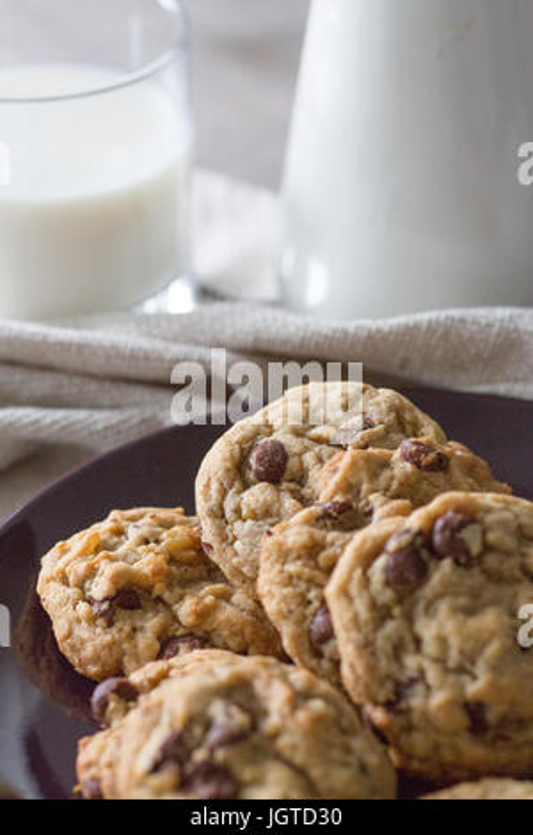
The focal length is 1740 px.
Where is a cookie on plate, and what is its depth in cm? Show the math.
Location: (247, 739)
Edge pixels: (105, 732), (379, 743)
Size in the image = √((379 - 105)² + (743 - 732)²) = 274 px
True size ≈ 6.0 cm
Depth = focal length × true size / size in the image = 1740 × 6.0 / 274 = 38.1 cm
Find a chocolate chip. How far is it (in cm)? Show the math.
Location: (453, 539)
Edge pixels: (446, 514), (462, 565)
Size in the image = √((462 - 446)² + (565 - 514)²) = 53 px
True size ≈ 1.2 cm
Depth = focal length × true size / size in the image = 1740 × 1.2 / 53 = 39.4 cm
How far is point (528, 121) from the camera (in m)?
0.552
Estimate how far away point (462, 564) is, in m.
0.402
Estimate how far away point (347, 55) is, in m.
0.560
